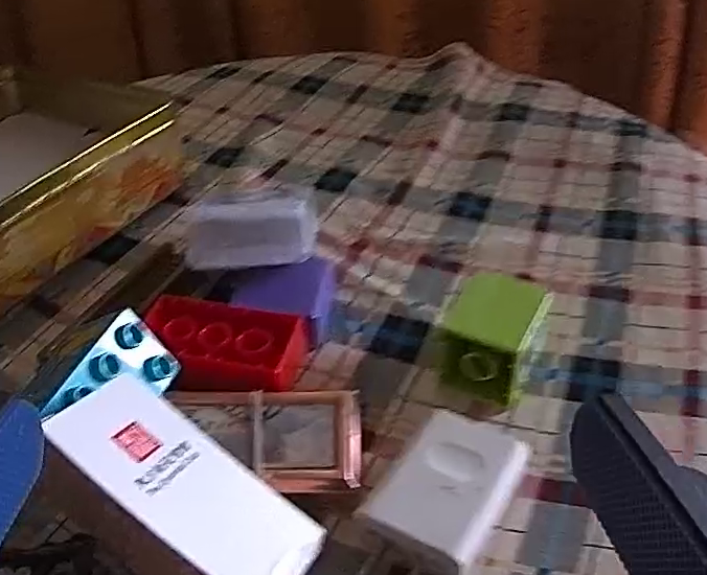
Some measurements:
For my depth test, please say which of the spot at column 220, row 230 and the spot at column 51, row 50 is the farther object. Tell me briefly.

The spot at column 51, row 50 is farther.

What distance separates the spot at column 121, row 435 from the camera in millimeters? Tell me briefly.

I'd say 162 millimetres.

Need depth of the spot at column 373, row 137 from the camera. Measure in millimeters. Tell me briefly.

The camera is 403 millimetres from the spot at column 373, row 137.

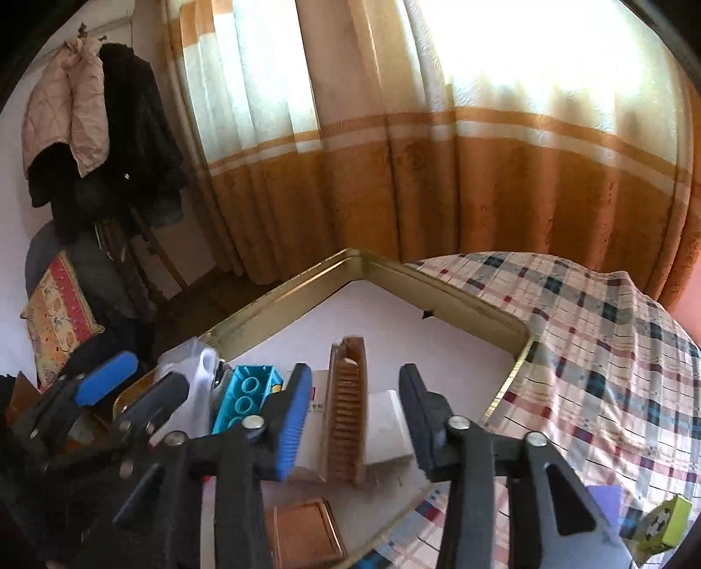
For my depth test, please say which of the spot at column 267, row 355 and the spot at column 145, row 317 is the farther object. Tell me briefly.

The spot at column 145, row 317 is farther.

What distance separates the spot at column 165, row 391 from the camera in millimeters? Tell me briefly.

I'd say 106 millimetres.

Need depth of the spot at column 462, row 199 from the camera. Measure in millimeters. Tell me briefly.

The camera is 533 millimetres from the spot at column 462, row 199.

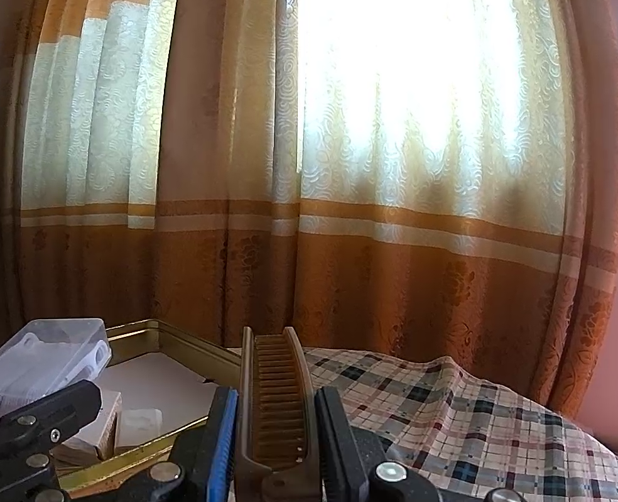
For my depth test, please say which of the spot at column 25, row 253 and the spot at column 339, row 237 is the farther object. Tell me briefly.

The spot at column 25, row 253 is farther.

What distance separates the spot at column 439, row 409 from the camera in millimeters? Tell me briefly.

I'd say 342 millimetres.

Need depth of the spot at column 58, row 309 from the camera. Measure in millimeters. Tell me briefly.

The camera is 1148 millimetres from the spot at column 58, row 309.

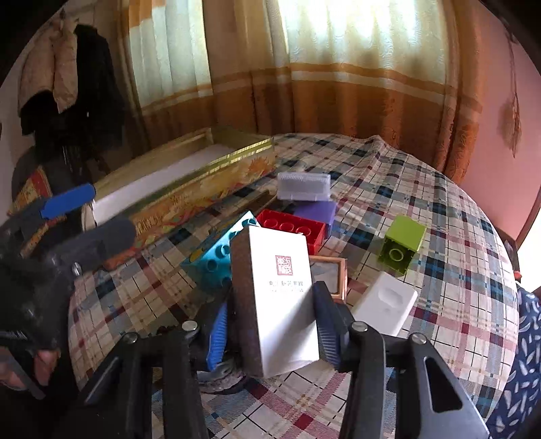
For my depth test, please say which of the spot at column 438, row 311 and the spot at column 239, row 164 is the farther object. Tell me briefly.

The spot at column 239, row 164 is farther.

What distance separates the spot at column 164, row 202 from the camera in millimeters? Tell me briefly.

I'd say 195 millimetres.

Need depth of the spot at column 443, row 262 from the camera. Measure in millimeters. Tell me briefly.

The camera is 148 millimetres from the spot at column 443, row 262.

